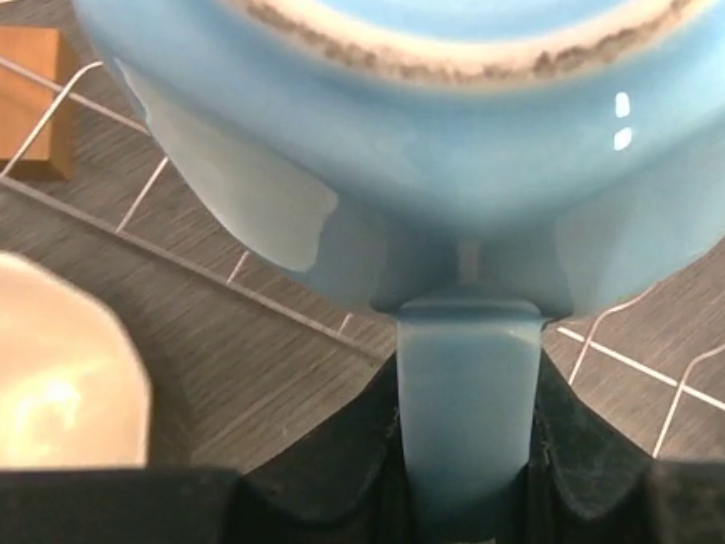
Q1. What's the z-distance of pixel [471, 318] from the camera?
A1. 82 millimetres

Q2. Pixel [205, 303] further away than pixel [516, 79]?
A2. yes

Q3. I'd like to know the distance between pixel [516, 79] and pixel [275, 446].
A3. 236 millimetres

Q4. Range to pixel [139, 164]?
A4. 297 millimetres

